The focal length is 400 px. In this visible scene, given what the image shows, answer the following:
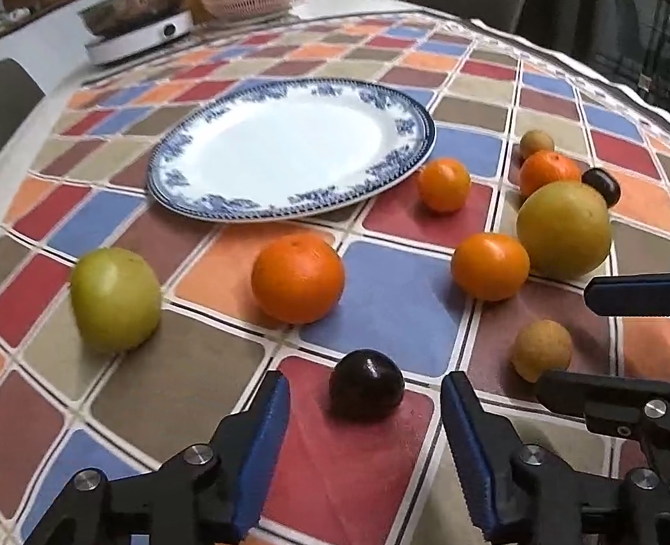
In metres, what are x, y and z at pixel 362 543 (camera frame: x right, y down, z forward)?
(0.008, 0.091, 0.110)

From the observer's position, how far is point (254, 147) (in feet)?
0.936

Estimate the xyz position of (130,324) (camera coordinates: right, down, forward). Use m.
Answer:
(-0.089, 0.022, 0.153)

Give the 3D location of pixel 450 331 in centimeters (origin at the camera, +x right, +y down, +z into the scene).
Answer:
(5.0, 2.6, 16.6)

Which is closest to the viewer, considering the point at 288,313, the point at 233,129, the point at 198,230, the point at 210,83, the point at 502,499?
the point at 502,499

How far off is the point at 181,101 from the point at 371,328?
36.5 cm

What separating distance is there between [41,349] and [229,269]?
123mm

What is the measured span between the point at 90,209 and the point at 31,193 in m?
0.124

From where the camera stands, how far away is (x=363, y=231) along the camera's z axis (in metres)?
0.215

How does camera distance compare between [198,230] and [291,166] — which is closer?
[198,230]

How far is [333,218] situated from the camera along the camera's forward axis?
0.224 m

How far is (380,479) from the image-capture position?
4.95 inches

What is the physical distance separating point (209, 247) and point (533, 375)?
177mm

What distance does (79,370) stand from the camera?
0.165 m

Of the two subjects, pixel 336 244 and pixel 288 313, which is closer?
pixel 288 313

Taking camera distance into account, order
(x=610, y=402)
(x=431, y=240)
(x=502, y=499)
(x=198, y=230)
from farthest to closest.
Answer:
(x=198, y=230) → (x=431, y=240) → (x=610, y=402) → (x=502, y=499)

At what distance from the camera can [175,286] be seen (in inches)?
7.81

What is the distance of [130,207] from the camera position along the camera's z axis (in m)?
0.256

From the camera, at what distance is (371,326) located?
0.565 ft

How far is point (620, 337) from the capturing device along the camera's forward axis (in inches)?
5.96

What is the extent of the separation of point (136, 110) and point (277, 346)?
0.386 meters

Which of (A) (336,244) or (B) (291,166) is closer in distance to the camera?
(A) (336,244)

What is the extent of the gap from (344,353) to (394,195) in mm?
113
